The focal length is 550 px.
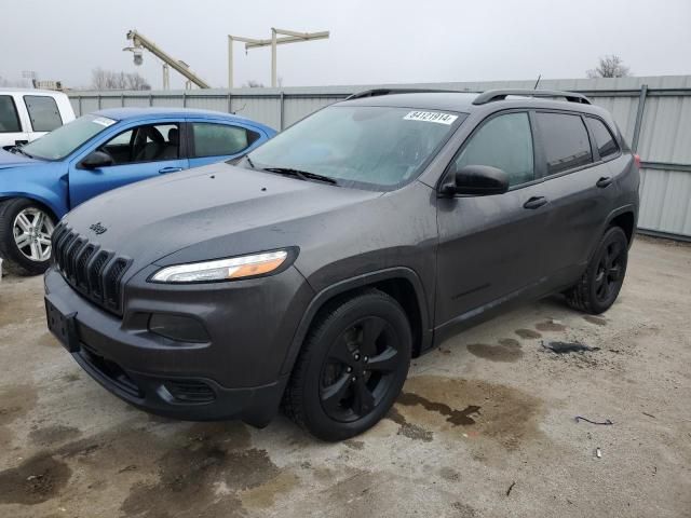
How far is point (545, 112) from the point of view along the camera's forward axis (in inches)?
151

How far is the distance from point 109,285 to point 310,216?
3.01 ft

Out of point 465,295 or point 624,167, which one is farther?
point 624,167

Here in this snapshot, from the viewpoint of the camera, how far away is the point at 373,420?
2873 millimetres

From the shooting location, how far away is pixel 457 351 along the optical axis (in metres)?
3.99

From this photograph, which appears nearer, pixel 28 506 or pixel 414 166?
pixel 28 506

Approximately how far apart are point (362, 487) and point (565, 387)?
169cm

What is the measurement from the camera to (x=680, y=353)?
4.14 metres

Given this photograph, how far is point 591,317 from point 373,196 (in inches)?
117

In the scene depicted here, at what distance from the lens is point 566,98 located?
4.63 m

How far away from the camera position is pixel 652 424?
10.3ft

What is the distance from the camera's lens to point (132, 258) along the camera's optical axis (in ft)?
7.61

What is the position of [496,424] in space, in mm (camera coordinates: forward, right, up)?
(3059, 839, -923)

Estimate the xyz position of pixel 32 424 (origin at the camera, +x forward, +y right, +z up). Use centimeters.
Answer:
(288, -164, -87)

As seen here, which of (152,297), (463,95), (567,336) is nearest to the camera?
(152,297)

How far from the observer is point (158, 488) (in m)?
2.43

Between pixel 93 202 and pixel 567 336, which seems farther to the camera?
pixel 567 336

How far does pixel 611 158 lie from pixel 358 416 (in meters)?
3.14

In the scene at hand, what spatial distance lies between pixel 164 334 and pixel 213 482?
2.52ft

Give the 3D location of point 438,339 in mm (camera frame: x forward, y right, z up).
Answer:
(3137, 533, -459)

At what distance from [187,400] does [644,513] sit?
2051 millimetres

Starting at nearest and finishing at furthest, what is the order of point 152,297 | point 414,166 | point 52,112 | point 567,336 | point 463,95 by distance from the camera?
point 152,297 < point 414,166 < point 463,95 < point 567,336 < point 52,112

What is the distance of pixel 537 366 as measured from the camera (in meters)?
3.82
